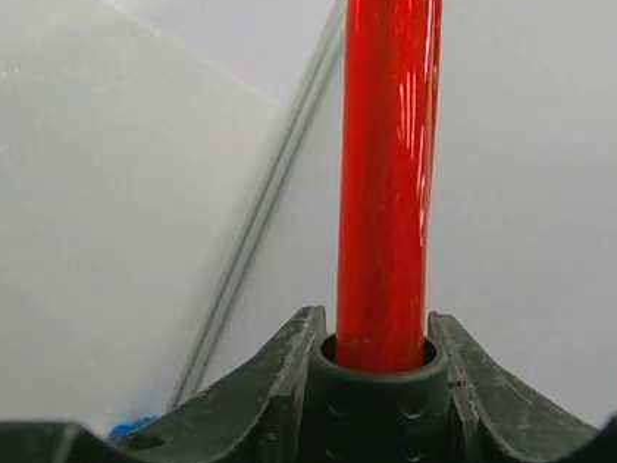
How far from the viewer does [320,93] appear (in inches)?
41.92

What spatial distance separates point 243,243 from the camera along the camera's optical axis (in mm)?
1076

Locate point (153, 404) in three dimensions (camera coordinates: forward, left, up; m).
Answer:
(1.060, 0.248, -0.283)

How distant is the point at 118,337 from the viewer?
0.95 metres

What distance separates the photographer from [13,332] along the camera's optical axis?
0.83 m

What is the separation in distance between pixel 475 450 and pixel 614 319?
748mm

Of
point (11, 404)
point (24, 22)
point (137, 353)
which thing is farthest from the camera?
point (137, 353)

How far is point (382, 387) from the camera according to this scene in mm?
89

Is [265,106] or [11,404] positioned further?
[265,106]

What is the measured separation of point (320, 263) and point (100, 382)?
366mm

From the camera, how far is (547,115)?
841 mm

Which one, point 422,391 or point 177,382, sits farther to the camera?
point 177,382

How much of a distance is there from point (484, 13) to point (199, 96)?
43.2 cm

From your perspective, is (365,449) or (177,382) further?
(177,382)

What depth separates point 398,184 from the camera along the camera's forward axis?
87mm

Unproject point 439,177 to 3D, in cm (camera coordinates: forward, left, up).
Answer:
(91.4, -19.3, 7.9)

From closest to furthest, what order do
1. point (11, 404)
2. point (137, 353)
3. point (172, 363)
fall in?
point (11, 404) < point (137, 353) < point (172, 363)

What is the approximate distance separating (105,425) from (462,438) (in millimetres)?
995

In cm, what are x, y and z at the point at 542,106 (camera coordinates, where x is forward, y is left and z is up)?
(84.7, -32.3, 17.2)

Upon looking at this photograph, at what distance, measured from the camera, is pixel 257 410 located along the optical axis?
92mm

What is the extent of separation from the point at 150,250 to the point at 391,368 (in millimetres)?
887

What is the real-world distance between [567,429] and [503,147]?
0.84 meters

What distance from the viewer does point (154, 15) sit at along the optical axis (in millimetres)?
822
